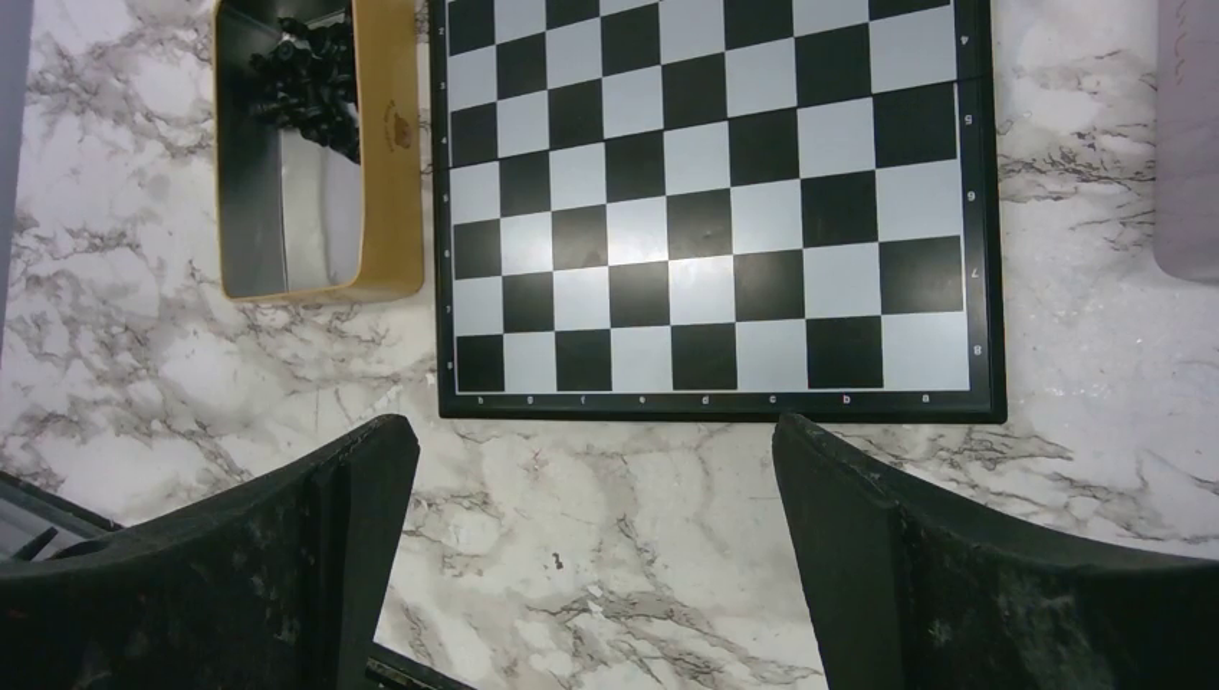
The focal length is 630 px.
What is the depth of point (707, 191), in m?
0.297
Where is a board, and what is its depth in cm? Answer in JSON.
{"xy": [705, 216], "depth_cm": 29.8}
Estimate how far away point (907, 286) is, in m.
0.265
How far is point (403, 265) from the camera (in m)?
0.364
